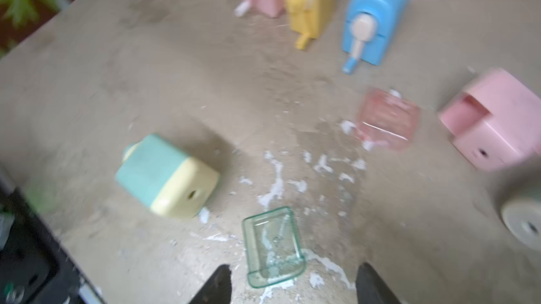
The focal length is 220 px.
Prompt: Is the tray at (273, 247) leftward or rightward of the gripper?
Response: Left.

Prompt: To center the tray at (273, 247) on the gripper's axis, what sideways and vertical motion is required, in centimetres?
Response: Left 2.1cm; down 10.5cm.

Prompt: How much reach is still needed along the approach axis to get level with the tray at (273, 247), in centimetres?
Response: 10.6cm.

